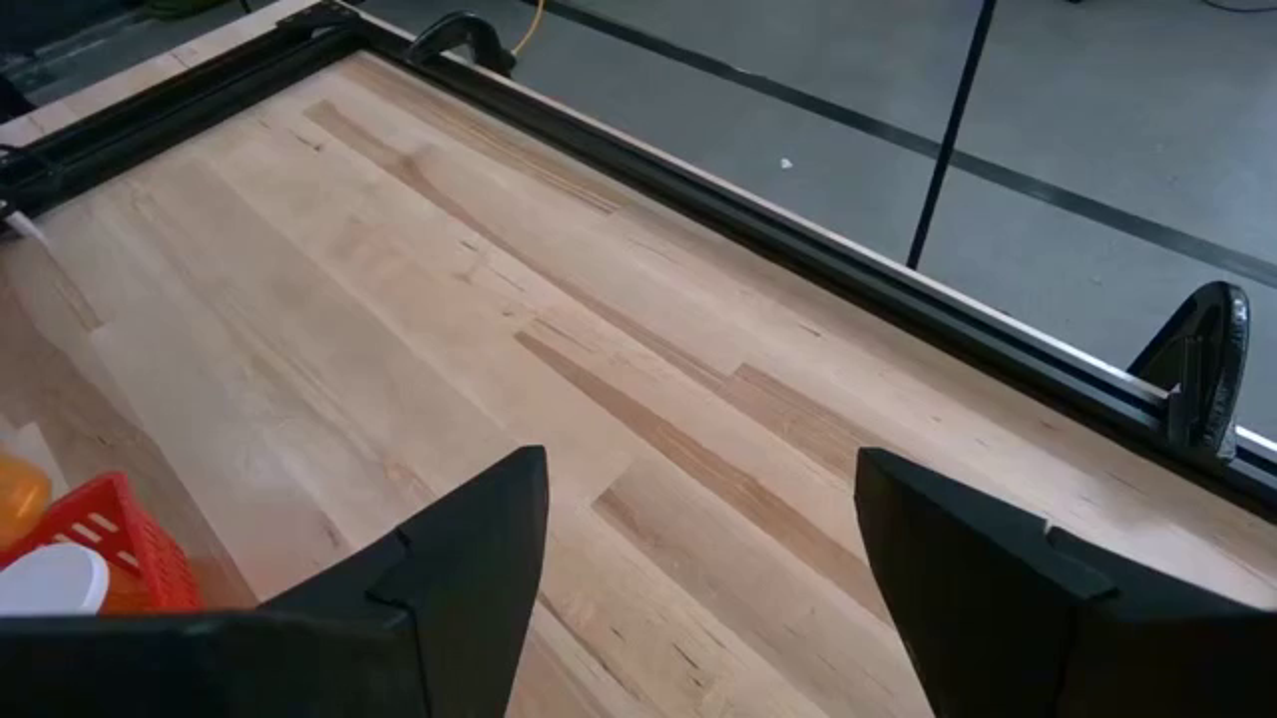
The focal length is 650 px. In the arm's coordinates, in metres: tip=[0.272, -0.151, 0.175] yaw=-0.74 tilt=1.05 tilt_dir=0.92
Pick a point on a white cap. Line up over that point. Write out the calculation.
White cap: at (54, 579)
Spot straight below the gripper: (750, 707)
Gap right in the picture ~ -0.253 m
Gap up in the picture ~ 0.033 m
Picture right, in the arm's axes = (cos(yaw), sin(yaw)) = (cos(-0.74), sin(-0.74)) = (0.738, -0.674)
Picture up, in the arm's axes = (-sin(yaw), cos(yaw)) = (0.674, 0.738)
Move = gap right * picture right + gap up * picture up = -0.253 * (0.738, -0.674) + 0.033 * (0.674, 0.738) = (-0.164, 0.195) m
Goal = tip + move = (0.272, -0.151) + (-0.164, 0.195) = (0.108, 0.044) m
Distance to move = sqrt((-0.164)**2 + 0.195**2) = 0.255 m
Lined up before the move (within 0.02 m)? 0.255 >= 0.02, so no
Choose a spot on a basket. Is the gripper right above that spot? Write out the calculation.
Basket: at (94, 517)
Spot straight below the gripper: (750, 707)
Gap right in the picture ~ -0.272 m
Gap up in the picture ~ 0.068 m
Picture right, in the arm's axes = (cos(yaw), sin(yaw)) = (cos(-0.74), sin(-0.74)) = (0.738, -0.674)
Picture up, in the arm's axes = (-sin(yaw), cos(yaw)) = (0.674, 0.738)
Move = gap right * picture right + gap up * picture up = -0.272 * (0.738, -0.674) + 0.068 * (0.674, 0.738) = (-0.155, 0.234) m
Goal = tip + move = (0.272, -0.151) + (-0.155, 0.234) = (0.117, 0.083) m
Distance to move = sqrt((-0.155)**2 + 0.234**2) = 0.281 m
Lined up (within 0.02 m)? 0.281 >= 0.02, so no
